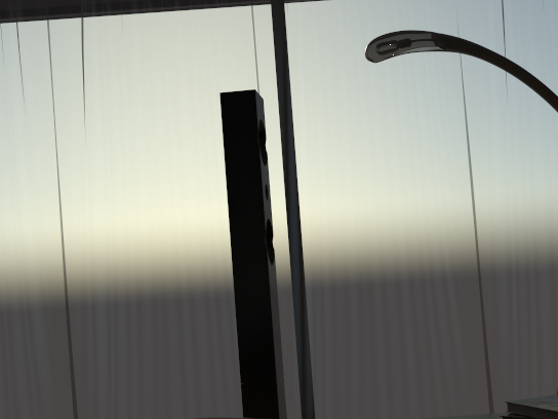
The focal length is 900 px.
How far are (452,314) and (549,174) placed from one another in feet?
2.97

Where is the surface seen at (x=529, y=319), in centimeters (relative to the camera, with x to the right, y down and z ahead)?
(133, 58, 468)

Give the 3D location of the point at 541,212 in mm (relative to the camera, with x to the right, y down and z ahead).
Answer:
(1400, 13, 4743)

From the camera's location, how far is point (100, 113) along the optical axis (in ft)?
16.2

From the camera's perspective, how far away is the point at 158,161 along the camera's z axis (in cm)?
487

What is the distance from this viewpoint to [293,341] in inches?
188

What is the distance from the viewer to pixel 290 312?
480cm

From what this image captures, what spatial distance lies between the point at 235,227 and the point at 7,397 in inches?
136

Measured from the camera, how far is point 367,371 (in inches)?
186

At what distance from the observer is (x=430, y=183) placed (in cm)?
476

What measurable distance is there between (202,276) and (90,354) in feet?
2.34

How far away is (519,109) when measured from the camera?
4.78 metres

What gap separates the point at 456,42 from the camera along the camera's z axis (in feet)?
10.9

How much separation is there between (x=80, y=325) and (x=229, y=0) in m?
1.91

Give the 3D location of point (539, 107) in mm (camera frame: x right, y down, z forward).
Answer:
(1389, -545, 4768)

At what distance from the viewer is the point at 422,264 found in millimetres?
4736

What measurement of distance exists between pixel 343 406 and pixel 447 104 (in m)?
1.71

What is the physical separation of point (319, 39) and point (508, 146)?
3.82 feet
